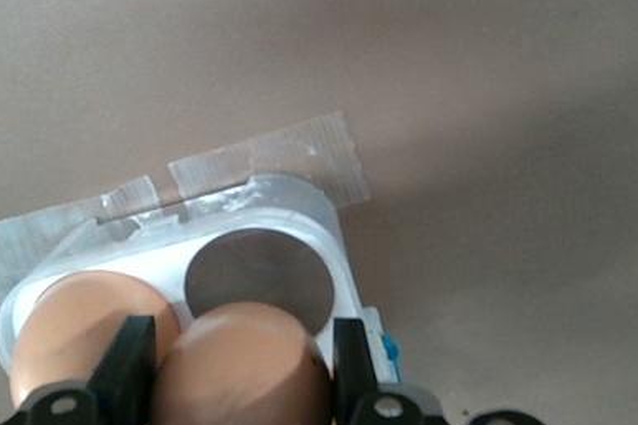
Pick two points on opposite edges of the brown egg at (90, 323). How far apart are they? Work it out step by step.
Actual size ~ 4.0 cm
Endpoints: (15, 348), (166, 299)
Size in pixels = sqrt((166 - 15)**2 + (348 - 299)**2) = 159 px
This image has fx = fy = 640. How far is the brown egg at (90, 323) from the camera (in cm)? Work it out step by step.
Depth = focal length * actual size / size in pixels = 640 * 4.0 / 159 = 16.1 cm
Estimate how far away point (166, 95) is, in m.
0.194
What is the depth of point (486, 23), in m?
0.185
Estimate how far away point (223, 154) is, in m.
0.198
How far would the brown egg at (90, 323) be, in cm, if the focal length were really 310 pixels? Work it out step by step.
Depth = focal length * actual size / size in pixels = 310 * 4.0 / 159 = 7.8 cm
